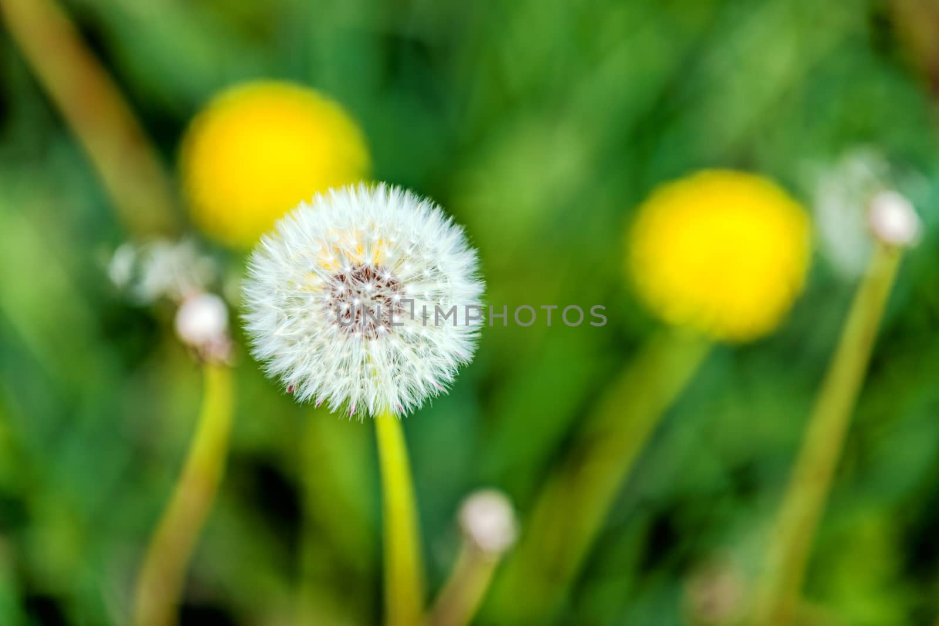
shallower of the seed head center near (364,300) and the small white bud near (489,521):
The seed head center
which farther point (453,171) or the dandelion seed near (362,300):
Point (453,171)
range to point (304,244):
20.7 cm
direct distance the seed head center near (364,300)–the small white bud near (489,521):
7.6 cm
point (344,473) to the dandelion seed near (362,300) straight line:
13.5 cm
